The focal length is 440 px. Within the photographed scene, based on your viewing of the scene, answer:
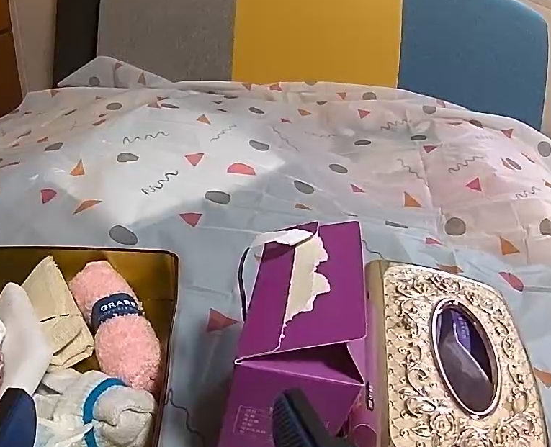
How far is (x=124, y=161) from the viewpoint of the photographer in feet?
1.878

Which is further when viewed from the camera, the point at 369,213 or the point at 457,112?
the point at 457,112

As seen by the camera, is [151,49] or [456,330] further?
[151,49]

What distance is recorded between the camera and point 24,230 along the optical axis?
0.443 meters

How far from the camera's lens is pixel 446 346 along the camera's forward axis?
0.768 ft

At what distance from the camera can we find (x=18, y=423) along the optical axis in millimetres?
83

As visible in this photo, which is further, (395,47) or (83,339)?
(395,47)

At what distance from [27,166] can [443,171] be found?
62.2cm

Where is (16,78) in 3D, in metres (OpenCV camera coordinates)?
(-0.921, -0.577, 1.387)

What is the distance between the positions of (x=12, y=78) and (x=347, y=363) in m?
1.637

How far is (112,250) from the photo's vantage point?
13.80 inches

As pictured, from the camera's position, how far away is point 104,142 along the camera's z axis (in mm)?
609

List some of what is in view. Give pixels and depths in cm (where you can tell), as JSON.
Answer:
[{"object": "pink rolled towel", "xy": [123, 341], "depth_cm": 27.4}, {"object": "gold tin tray", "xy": [155, 420]}, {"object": "ornate gold tissue case", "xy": [458, 384], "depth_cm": 21.0}, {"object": "patterned tablecloth", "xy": [235, 175], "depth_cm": 59.8}, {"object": "torn purple tissue box", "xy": [299, 348], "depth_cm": 17.7}]

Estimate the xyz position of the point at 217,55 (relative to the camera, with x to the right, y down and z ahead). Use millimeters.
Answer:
(-121, -405, 1008)

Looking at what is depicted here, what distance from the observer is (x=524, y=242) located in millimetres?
527

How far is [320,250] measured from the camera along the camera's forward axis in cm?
23.5

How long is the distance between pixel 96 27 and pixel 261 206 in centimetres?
89.8

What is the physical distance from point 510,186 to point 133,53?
2.998 feet
